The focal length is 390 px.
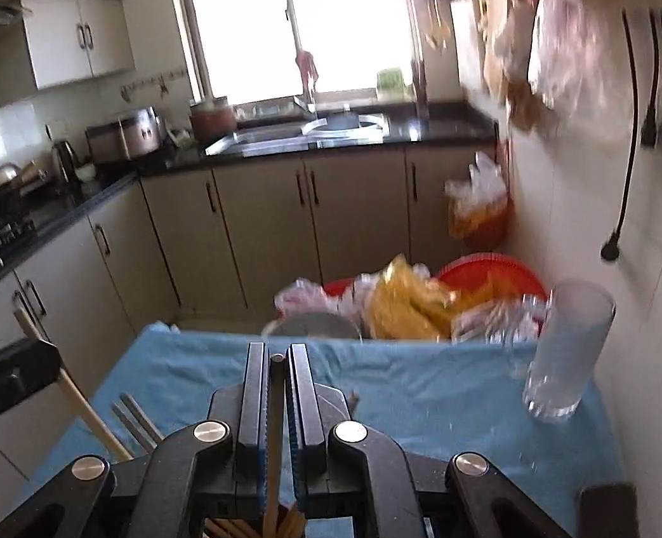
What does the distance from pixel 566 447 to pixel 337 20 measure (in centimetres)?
191.3

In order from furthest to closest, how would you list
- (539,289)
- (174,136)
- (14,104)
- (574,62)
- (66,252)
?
(174,136) > (14,104) > (66,252) > (539,289) > (574,62)

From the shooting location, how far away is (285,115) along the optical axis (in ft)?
5.94

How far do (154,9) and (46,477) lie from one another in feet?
6.94

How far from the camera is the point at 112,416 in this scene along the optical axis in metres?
0.45

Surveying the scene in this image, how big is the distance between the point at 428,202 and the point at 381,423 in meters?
1.09

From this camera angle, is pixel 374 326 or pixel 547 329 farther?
pixel 374 326

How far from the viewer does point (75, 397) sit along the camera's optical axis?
0.428ft

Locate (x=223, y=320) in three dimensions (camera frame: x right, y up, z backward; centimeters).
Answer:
(-51.0, -25.0, -180.9)

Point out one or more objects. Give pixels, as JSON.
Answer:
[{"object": "clear glass", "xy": [567, 349]}]

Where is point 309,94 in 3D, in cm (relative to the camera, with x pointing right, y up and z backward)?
(-8.1, 80.1, -167.6)

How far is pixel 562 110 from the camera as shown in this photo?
48.1cm

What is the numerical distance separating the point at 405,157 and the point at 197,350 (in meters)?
1.02

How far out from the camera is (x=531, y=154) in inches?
36.42

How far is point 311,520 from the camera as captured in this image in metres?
0.33

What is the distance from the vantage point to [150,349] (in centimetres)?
57.9

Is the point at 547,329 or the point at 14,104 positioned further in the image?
the point at 14,104

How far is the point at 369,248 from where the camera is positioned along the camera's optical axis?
5.029ft
